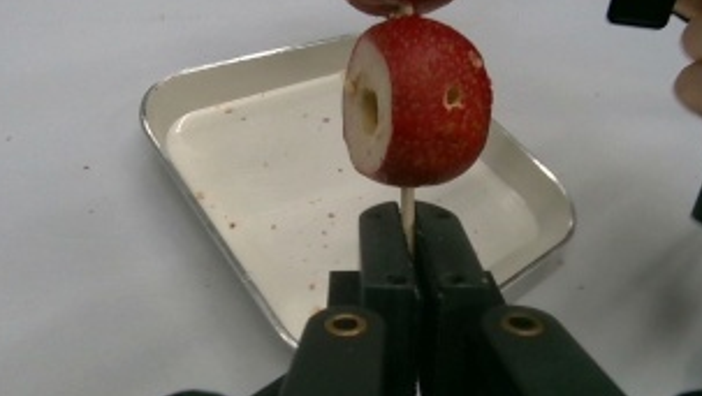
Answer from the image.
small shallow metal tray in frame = 1
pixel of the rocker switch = Not found
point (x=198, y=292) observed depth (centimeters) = 17.2
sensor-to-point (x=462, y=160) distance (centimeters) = 8.1
